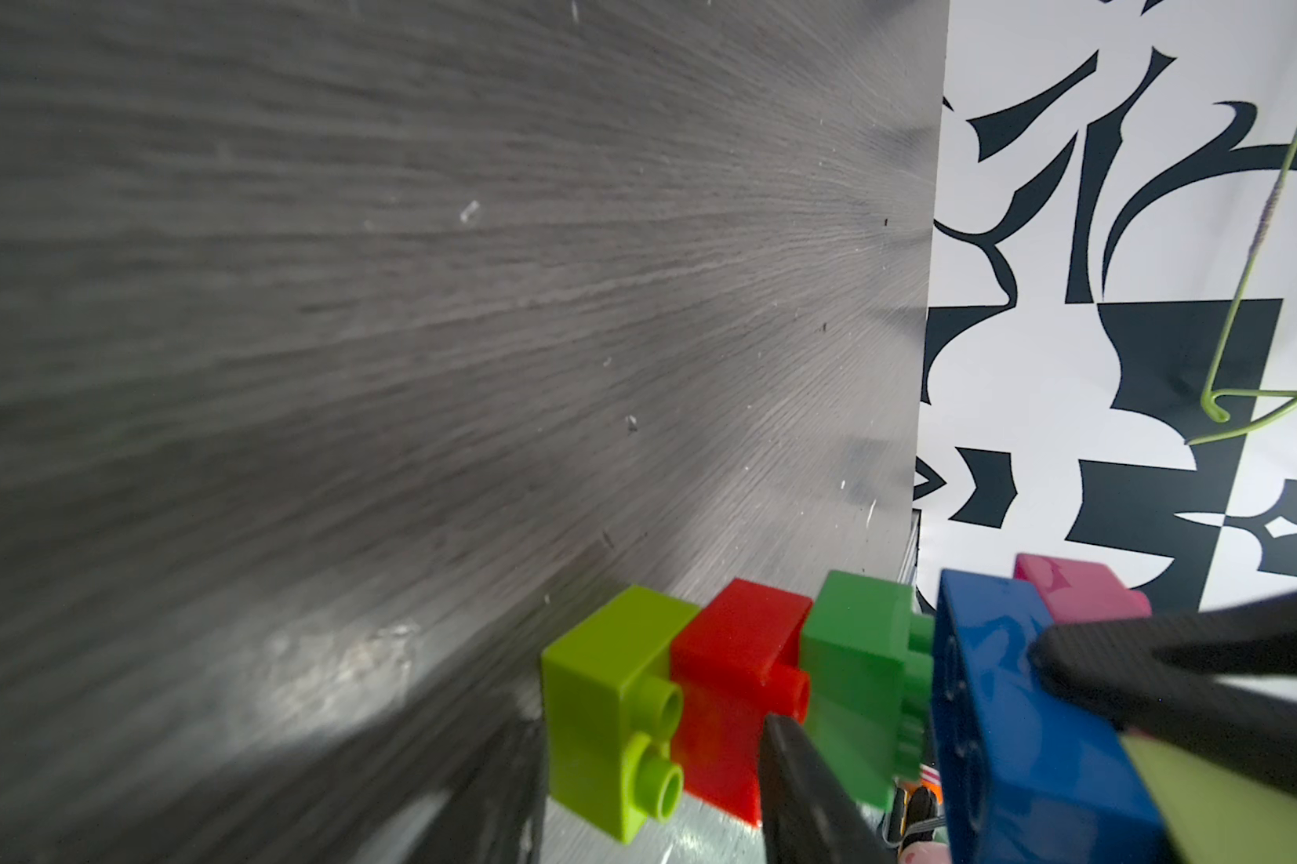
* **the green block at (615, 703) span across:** 24 mm
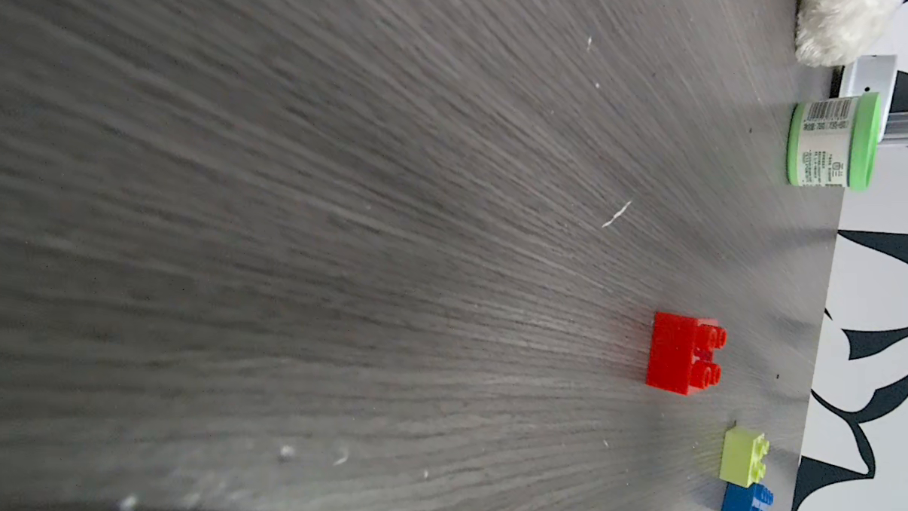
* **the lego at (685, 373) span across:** 29 mm
